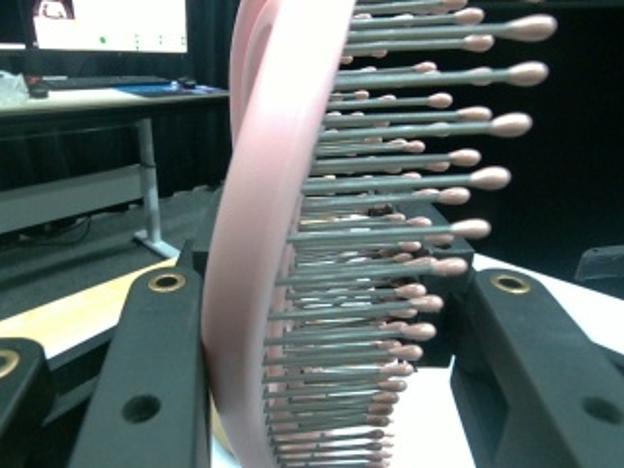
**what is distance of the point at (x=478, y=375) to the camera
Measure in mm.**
80

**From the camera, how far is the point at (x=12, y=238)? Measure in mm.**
1806

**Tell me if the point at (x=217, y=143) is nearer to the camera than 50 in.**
no

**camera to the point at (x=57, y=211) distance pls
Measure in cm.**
156

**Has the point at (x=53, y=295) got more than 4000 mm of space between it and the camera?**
no

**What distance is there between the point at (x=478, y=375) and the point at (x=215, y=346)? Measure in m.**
0.05

